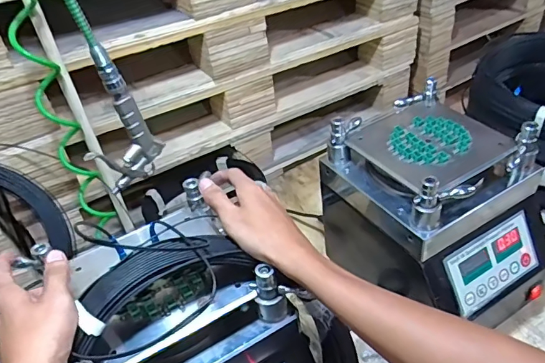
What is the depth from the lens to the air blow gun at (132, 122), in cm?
56.6
